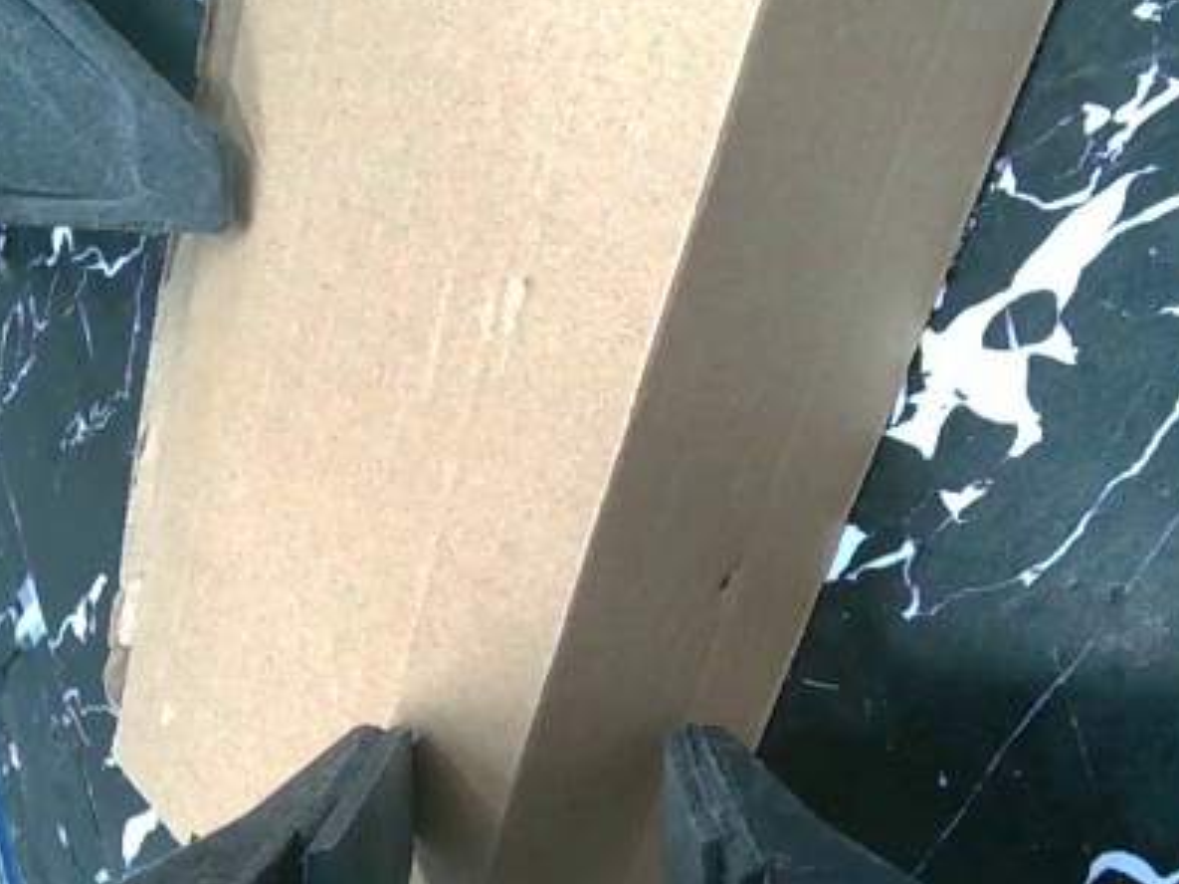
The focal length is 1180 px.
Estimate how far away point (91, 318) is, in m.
0.314
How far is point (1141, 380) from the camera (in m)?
0.133
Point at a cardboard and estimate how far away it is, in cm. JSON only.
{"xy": [523, 392], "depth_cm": 12.8}
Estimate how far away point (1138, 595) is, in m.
0.135
